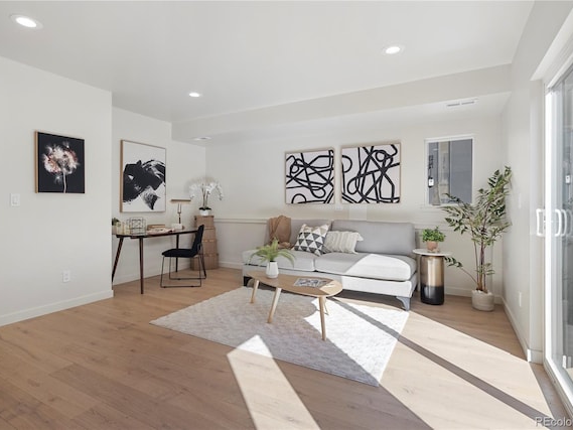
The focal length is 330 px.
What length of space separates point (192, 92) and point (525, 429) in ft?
13.2

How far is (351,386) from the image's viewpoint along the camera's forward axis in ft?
6.79

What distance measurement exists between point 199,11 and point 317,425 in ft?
8.69

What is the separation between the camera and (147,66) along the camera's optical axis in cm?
317

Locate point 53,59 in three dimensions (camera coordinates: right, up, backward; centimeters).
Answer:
(-214, 142, -300)

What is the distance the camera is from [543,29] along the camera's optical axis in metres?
2.08

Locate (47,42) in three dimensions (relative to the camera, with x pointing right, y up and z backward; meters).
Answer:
(-1.97, 1.42, -2.69)

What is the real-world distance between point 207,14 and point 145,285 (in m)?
3.51

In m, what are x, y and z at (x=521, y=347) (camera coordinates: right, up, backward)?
(1.80, -1.02, -2.61)

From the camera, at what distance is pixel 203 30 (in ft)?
8.28

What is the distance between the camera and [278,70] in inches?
129

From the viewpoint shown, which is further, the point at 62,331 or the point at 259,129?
the point at 259,129

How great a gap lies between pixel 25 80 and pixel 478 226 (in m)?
4.83

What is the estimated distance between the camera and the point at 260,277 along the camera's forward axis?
3385 mm

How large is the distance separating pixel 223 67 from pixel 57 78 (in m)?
1.74

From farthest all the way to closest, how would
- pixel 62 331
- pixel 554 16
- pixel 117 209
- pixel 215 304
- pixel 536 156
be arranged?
pixel 117 209 → pixel 215 304 → pixel 62 331 → pixel 536 156 → pixel 554 16

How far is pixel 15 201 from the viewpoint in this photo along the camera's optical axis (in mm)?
3061

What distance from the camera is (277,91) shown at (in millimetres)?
3830

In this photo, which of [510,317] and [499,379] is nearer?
[499,379]

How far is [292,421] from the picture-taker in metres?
1.73

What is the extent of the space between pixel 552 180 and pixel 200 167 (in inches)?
197

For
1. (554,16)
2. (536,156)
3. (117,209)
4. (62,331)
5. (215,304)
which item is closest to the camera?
(554,16)

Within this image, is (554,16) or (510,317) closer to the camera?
(554,16)
